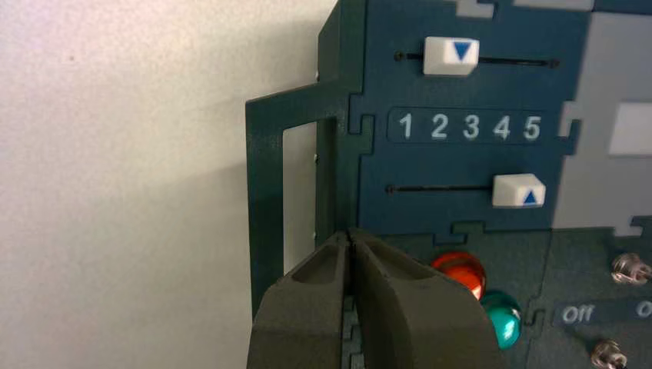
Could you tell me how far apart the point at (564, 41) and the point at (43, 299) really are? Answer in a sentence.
The 3D distance between the point at (564, 41) and the point at (43, 299) comes to 34.2 centimetres.
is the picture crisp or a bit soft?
a bit soft and grainy
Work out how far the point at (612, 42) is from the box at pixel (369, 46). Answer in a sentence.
The vector from the point at (612, 42) to the box at pixel (369, 46) has a length of 11.0 centimetres.
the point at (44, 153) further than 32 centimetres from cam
no
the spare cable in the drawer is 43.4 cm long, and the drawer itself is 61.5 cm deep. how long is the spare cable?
43.4 cm
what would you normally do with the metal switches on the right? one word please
toggling
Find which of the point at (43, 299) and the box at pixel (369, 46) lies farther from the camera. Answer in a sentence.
Of the point at (43, 299) and the box at pixel (369, 46), the camera is farther from the point at (43, 299).
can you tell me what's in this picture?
a dark gripper is in front of a puzzle-like panel with two white sliders, a row of numbers, red and green domed buttons and metal switches, next to a pale surface.
